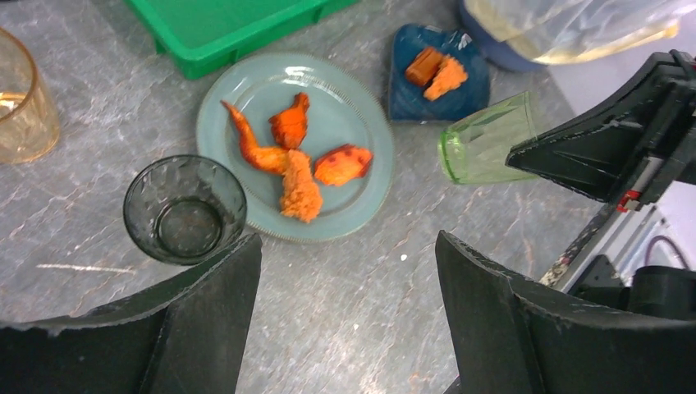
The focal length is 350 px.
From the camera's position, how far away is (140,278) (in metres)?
0.310

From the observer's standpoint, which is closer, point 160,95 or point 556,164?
point 556,164

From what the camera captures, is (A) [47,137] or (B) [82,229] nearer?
(A) [47,137]

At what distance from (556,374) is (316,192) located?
0.297 m

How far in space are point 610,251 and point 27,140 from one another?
747 mm

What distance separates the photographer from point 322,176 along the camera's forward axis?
0.379m

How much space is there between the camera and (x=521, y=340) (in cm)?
7.7

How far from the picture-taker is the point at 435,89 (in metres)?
0.471

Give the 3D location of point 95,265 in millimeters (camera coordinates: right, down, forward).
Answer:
(-221, 58, 299)

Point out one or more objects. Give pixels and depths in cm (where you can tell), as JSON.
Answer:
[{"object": "blue dish", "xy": [409, 94], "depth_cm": 47.3}, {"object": "dark smoky glass", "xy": [185, 209]}, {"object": "amber glass", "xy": [20, 107]}, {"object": "teal plate", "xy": [344, 98], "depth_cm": 42.7}]

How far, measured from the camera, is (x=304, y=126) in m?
0.376

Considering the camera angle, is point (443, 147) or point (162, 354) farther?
point (443, 147)

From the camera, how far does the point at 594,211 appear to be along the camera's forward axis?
590 mm

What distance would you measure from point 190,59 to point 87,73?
110 millimetres

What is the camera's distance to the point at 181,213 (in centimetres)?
33.5

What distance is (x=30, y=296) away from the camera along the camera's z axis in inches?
10.92

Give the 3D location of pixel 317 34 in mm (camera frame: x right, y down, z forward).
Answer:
(-46, -208, 451)

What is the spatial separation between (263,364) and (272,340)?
0.022m
